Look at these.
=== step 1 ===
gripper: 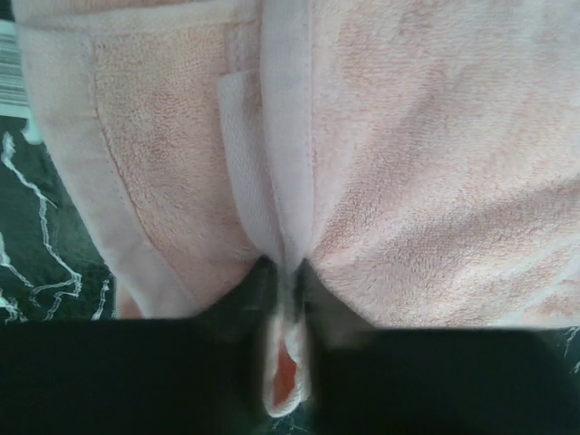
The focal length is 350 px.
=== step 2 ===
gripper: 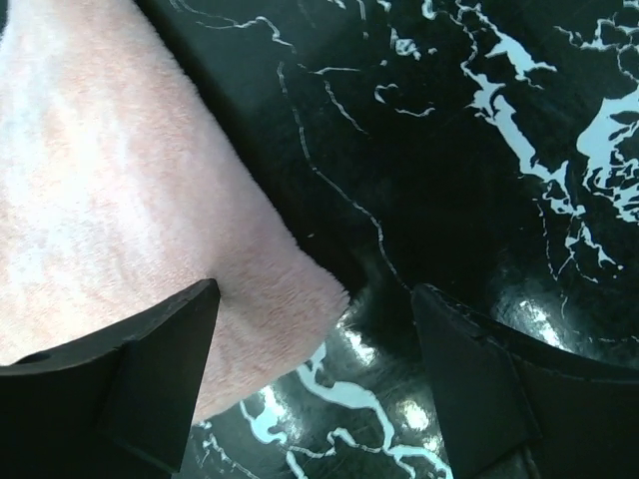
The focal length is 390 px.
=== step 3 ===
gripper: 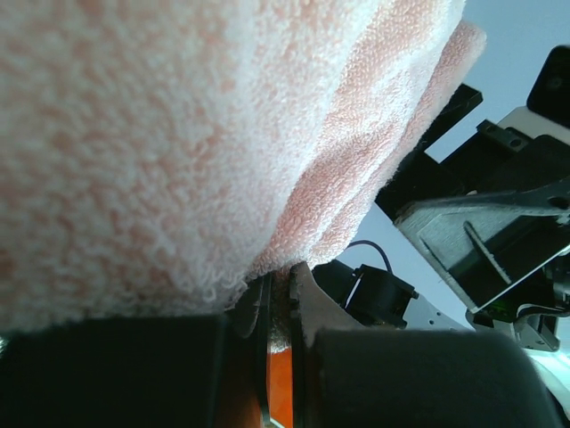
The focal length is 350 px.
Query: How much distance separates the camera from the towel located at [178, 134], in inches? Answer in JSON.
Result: {"estimate_in": 2.8}
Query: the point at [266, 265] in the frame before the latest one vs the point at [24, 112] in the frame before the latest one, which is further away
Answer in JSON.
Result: {"estimate": "point at [24, 112] in the frame before the latest one"}
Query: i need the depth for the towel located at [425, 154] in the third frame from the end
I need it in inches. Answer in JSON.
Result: {"estimate_in": 5.7}
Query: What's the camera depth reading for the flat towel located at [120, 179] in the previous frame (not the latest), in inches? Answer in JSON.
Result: {"estimate_in": 6.2}
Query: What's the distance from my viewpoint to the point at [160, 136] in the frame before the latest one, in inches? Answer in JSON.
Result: {"estimate_in": 5.9}
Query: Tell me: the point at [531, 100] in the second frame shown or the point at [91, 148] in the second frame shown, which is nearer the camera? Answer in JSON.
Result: {"estimate": "point at [531, 100] in the second frame shown"}
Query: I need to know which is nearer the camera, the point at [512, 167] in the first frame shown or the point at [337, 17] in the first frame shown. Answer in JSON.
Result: {"estimate": "point at [337, 17] in the first frame shown"}
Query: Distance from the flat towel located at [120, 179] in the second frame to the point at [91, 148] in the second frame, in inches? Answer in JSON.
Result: {"estimate_in": 0.8}
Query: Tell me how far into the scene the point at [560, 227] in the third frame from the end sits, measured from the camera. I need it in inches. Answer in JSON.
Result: {"estimate_in": 6.7}
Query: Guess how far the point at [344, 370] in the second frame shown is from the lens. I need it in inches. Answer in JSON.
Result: {"estimate_in": 6.7}
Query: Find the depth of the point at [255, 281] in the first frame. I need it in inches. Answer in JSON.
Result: {"estimate_in": 4.4}
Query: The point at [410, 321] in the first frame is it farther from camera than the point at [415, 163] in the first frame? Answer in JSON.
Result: {"estimate": true}
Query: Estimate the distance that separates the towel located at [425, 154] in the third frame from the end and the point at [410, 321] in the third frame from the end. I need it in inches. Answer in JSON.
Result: {"estimate_in": 3.6}
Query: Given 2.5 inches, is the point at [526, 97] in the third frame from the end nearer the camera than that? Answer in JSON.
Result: {"estimate": false}
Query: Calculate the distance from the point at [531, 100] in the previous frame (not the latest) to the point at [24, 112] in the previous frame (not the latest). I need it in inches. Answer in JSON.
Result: {"estimate_in": 8.2}
